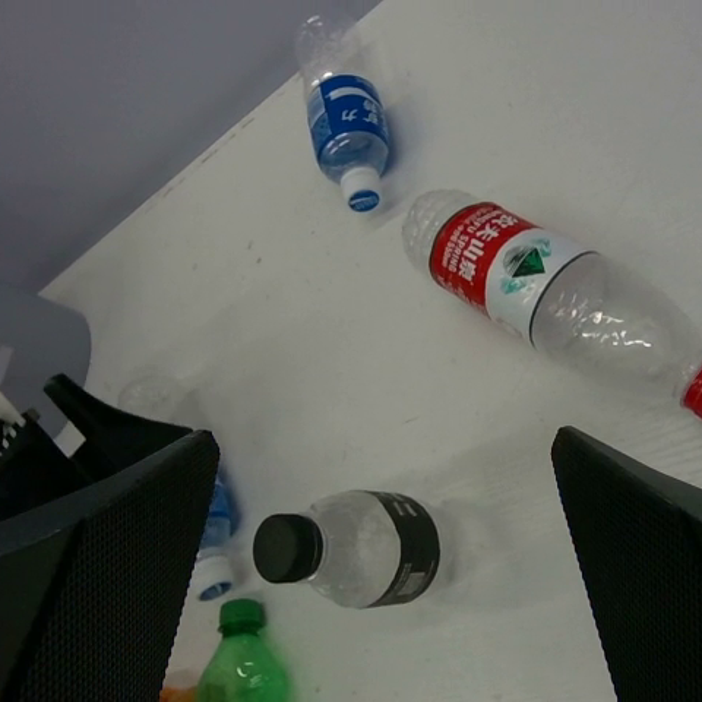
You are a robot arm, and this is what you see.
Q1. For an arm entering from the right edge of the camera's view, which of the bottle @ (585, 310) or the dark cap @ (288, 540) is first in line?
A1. The bottle

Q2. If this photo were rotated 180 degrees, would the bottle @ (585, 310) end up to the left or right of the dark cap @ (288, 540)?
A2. Left

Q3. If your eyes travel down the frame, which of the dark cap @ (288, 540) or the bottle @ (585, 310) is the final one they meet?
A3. The dark cap

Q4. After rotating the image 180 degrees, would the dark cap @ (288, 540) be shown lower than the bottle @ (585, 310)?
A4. No

